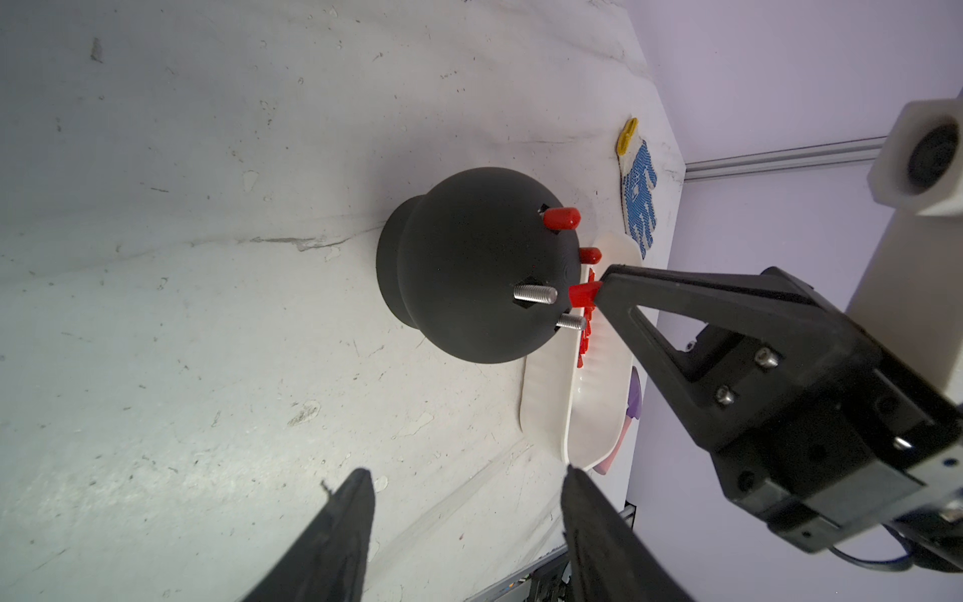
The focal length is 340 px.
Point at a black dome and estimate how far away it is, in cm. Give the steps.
Pixel: (458, 270)
Edge pixels: (430, 341), (541, 184)
Size in pixels = sqrt((541 - 430)^2 + (341 - 184)^2) = 192 px
Physical size ≈ 10.5 cm
Depth = focal length * physical size / size in pixels = 340 * 10.5 / 192 = 18.6 cm
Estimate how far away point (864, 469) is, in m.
0.104
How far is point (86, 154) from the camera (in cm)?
13.7
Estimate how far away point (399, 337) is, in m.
0.255
